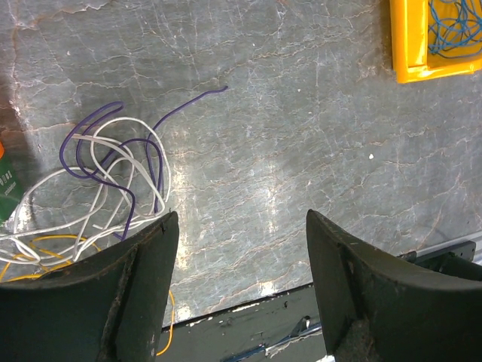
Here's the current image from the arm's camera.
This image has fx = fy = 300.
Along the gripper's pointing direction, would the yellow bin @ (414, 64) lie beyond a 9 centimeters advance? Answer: Yes.
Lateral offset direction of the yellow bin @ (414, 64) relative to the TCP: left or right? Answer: Right.
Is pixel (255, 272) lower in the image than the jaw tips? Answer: Yes.
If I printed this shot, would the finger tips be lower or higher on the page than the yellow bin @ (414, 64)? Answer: Lower.
